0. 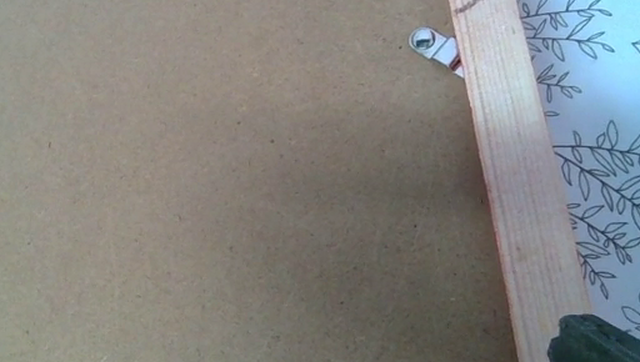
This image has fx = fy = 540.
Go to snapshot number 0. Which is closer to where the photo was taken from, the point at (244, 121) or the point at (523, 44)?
the point at (523, 44)
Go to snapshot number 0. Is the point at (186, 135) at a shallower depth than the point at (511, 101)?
nope
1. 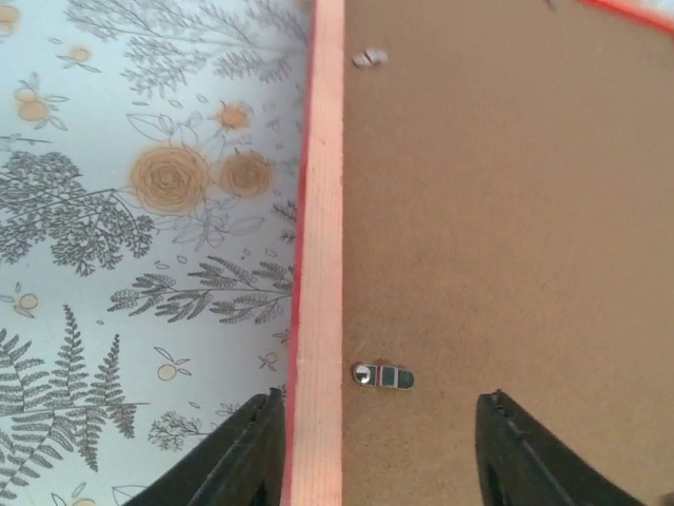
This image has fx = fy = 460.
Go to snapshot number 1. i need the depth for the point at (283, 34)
approx. 30.1 cm
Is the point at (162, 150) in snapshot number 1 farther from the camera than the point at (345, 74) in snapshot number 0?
yep
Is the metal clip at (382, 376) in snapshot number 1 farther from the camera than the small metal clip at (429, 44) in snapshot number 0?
yep
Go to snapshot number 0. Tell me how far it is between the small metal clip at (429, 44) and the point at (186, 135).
approx. 8.1 cm
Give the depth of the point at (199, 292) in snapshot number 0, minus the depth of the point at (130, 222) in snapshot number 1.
-9.0 cm
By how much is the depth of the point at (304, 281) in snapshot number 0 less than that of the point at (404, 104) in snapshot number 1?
11.5 cm
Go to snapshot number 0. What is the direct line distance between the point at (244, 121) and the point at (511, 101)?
approx. 7.7 cm
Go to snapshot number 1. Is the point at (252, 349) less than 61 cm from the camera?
yep
